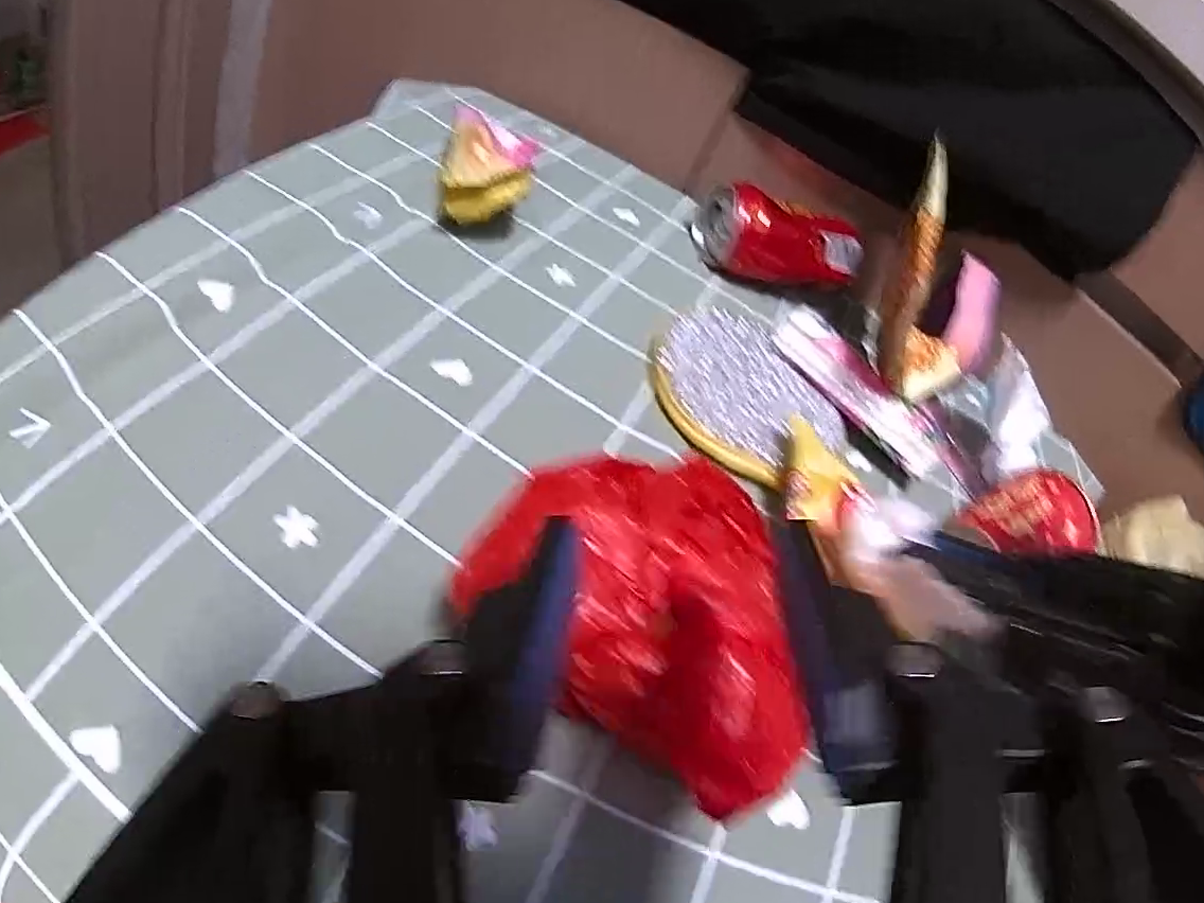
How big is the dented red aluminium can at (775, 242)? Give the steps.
True size ≈ 10.9 cm
Opposite edges: (699, 213), (854, 272)
Size in the image = √((854 − 699)² + (272 − 213)²) = 166 px
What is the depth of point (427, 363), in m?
0.253
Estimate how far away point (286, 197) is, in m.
0.275
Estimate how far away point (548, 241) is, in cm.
35.6
